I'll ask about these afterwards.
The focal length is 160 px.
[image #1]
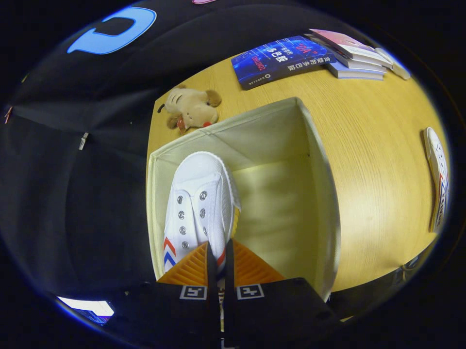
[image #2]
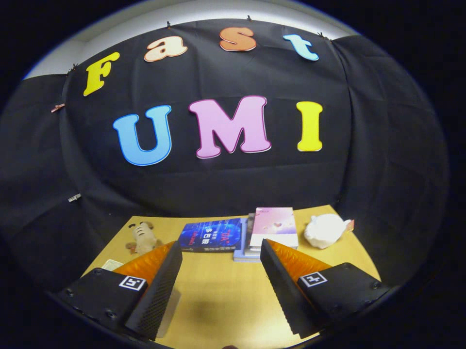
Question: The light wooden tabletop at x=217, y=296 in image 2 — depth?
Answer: 34.1 cm from the camera.

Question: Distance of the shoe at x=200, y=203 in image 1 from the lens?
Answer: About 14.3 cm.

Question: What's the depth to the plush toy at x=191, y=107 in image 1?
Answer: 36.0 cm.

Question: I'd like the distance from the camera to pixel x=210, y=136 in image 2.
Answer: About 72.7 cm from the camera.

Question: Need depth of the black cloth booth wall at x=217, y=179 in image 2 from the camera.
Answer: 80.2 cm.

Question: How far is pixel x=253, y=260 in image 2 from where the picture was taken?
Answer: Roughly 47.2 cm.

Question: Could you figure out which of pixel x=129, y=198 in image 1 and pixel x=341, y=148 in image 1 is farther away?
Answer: Pixel x=129, y=198 in image 1, it's more distant.

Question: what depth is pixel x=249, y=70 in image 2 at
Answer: Roughly 62.3 cm from the viewpoint.

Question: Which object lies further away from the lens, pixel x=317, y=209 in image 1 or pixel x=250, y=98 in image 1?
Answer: Pixel x=250, y=98 in image 1 is the more distant one.

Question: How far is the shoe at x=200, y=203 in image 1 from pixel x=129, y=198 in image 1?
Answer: My estimate is 80.9 cm.

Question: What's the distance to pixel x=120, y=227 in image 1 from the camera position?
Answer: 64.0 cm, roughly.

